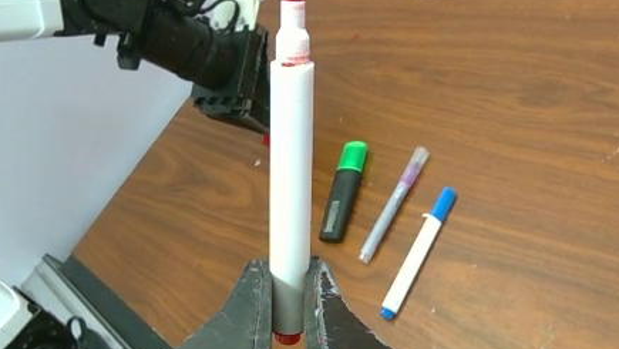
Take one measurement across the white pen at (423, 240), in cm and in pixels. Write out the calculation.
Physical size ~ 12.3 cm
Opposite edges: (384, 318), (450, 188)
Size in the image = sqrt((450 - 384)**2 + (318 - 188)**2) = 146 px
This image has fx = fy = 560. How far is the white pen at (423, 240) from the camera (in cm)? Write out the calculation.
Distance from the camera = focal length * physical size / size in the image = 560 * 12.3 / 146 = 47.2 cm
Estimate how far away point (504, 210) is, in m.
0.447
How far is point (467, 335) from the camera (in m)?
0.410
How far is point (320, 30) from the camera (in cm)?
72.1
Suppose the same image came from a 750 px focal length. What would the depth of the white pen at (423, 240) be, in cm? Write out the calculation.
Distance from the camera = focal length * physical size / size in the image = 750 * 12.3 / 146 = 63.2 cm
